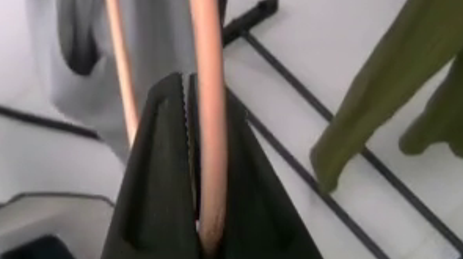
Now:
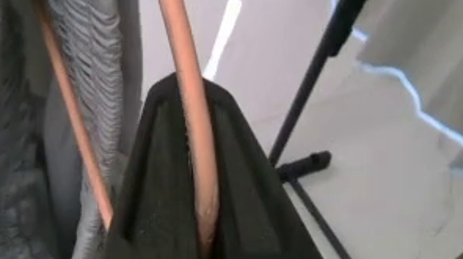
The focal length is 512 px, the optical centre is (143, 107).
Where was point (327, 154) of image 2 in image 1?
out of view
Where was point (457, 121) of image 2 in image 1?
out of view
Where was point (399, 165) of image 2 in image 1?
out of view
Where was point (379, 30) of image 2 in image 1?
out of view
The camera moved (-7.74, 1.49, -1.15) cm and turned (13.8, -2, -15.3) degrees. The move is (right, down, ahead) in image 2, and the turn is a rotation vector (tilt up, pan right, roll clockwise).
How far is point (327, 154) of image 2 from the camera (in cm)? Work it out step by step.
Match in image 1: out of view, so can't triangulate
Depth ≈ 132.8 cm
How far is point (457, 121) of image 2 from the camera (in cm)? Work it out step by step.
Match in image 1: out of view, so can't triangulate
Depth ≈ 141.0 cm
